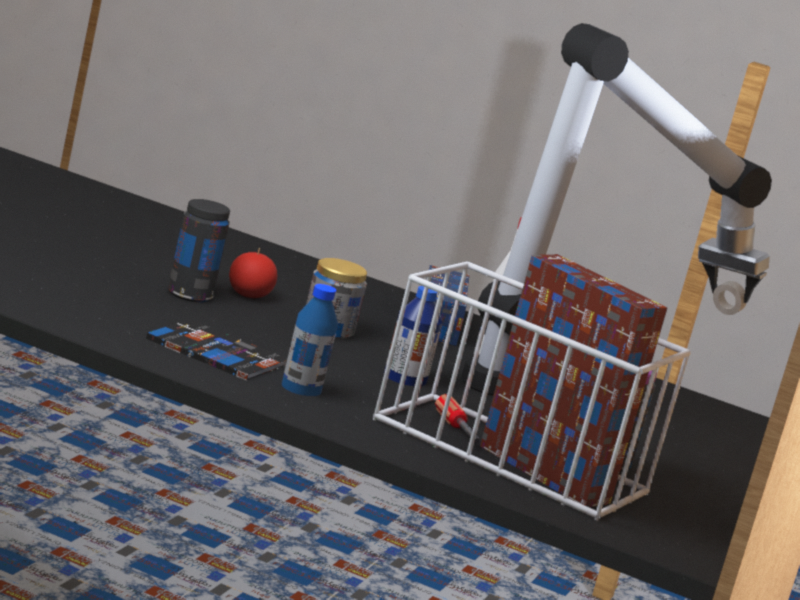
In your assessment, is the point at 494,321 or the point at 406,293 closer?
the point at 406,293

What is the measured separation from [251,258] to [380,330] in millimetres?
233

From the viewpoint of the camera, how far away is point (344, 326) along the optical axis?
310.8cm

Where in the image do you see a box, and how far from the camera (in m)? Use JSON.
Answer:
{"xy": [590, 324], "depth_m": 2.671}

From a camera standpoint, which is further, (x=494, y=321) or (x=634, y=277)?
(x=634, y=277)

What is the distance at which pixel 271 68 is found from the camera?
239.26 inches

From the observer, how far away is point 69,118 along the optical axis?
6222 mm

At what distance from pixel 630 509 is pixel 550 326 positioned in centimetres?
26.9

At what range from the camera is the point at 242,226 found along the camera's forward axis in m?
6.215

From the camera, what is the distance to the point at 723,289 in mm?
3283

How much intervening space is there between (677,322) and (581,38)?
69.03 inches

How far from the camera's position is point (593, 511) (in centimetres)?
266.0

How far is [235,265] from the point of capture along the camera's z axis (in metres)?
3.186

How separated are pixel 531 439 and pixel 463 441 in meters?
0.115

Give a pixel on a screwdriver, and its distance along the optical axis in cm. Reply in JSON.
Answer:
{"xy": [455, 415], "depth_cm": 285.2}

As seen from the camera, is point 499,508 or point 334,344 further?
point 334,344

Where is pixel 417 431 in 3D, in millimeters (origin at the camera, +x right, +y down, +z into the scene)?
(24, 180, 2786)

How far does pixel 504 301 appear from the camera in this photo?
3.009 meters

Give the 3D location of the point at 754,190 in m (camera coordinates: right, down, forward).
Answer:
(0.556, -0.172, 3.184)
